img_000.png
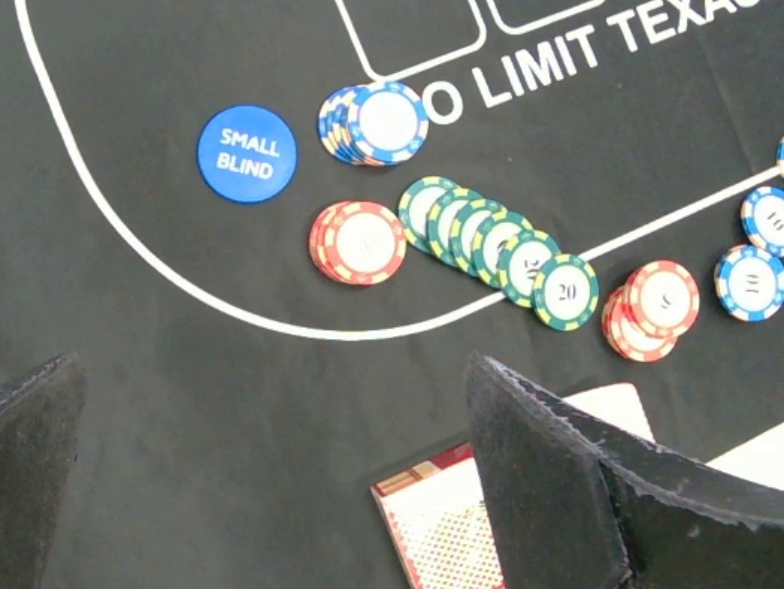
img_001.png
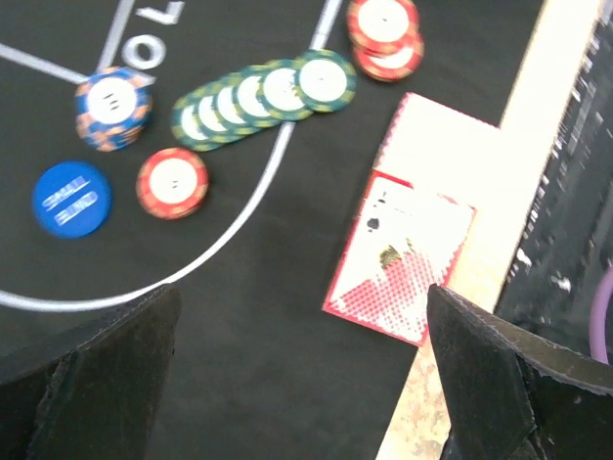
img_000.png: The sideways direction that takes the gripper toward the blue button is left.
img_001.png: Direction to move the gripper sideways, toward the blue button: left.
